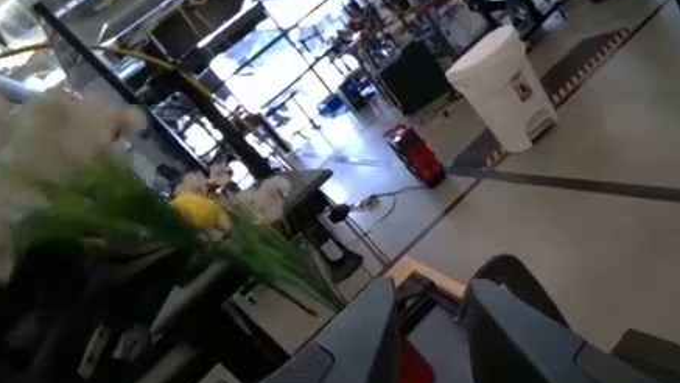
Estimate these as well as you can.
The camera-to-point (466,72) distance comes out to 2.70 m.
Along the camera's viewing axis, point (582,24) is 3.97 m out.
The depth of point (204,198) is 0.51 m.
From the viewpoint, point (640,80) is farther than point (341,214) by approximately 1.22 m.
